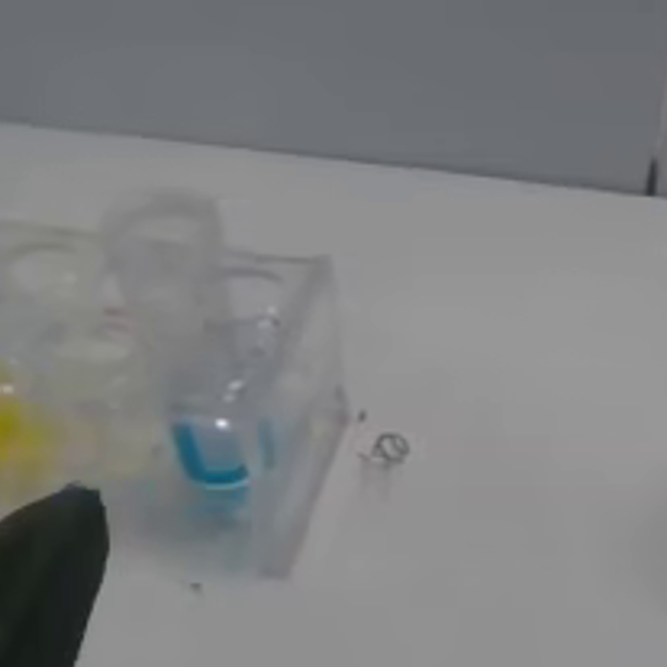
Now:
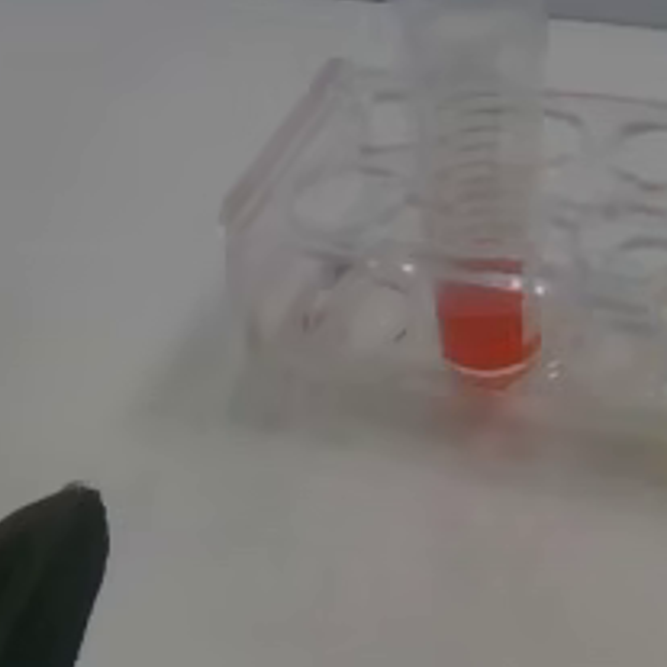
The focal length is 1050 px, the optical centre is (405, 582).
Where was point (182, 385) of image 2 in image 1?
out of view
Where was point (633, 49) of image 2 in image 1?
[77, 144]
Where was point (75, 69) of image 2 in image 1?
out of view
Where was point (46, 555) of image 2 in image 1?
on the gripper
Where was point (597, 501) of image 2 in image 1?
out of view
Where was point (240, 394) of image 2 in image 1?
out of view
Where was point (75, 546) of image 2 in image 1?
on the gripper
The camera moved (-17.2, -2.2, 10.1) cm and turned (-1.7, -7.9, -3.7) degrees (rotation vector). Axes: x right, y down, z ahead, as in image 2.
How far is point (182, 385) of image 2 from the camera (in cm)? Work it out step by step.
In image 1: out of view, so can't triangulate
Estimated depth ≈ 33.6 cm
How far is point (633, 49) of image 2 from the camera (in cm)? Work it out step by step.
In image 1: (77, 144)
Lens distortion: small
Corrected for the turn = (77, 144) rotated by (1.7, 7.9, 3.7) degrees = (256, 106)
Disparity in x = 256 - 633 = -377 px
Pixels from centre = 256 - 405 = -149 px
Depth = (focal length * move right - pixels from centre * move ahead) / disparity = (1050 * (-17.2) - (-149) * 10.1) / (-377) = (-18060 - (-1504.9)) / (-377) = -16555.1 / (-377) = 43.9 cm
